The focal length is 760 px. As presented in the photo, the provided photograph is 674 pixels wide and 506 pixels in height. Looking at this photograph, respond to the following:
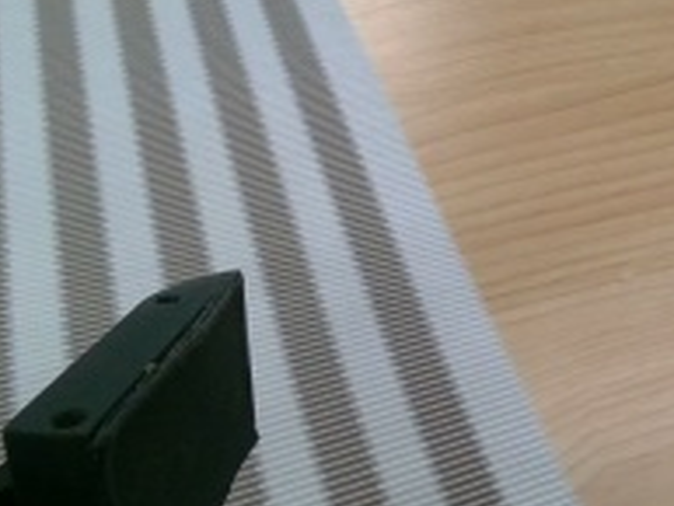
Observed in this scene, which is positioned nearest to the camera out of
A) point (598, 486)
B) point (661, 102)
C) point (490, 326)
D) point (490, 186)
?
point (598, 486)

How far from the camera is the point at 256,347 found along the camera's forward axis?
0.179m

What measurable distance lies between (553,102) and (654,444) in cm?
11.3

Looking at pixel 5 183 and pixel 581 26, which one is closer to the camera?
pixel 5 183

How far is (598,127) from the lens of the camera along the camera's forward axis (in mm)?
221

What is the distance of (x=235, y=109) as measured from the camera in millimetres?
229

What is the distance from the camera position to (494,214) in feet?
0.661

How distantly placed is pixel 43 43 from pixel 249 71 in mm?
62

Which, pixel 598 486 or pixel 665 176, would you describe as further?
pixel 665 176

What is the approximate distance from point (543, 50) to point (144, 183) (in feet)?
0.429

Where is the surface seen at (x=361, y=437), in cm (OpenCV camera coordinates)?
(0.6, 4.0, 16.4)

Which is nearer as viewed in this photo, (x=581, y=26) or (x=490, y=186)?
(x=490, y=186)

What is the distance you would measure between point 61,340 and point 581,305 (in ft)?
0.399

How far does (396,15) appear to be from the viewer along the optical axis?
0.257 metres

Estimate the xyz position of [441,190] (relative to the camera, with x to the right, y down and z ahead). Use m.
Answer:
(0.029, -0.017, 0.208)

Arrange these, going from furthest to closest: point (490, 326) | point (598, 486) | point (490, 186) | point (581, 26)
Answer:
point (581, 26) → point (490, 186) → point (490, 326) → point (598, 486)

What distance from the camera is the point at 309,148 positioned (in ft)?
0.716

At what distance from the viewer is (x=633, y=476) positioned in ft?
0.508

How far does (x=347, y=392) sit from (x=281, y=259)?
0.134ft

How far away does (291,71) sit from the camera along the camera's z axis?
9.39 inches

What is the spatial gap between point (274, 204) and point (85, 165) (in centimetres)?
5.2

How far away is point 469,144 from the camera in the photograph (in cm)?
21.8

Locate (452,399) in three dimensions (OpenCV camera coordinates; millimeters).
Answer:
(26, 33, 168)
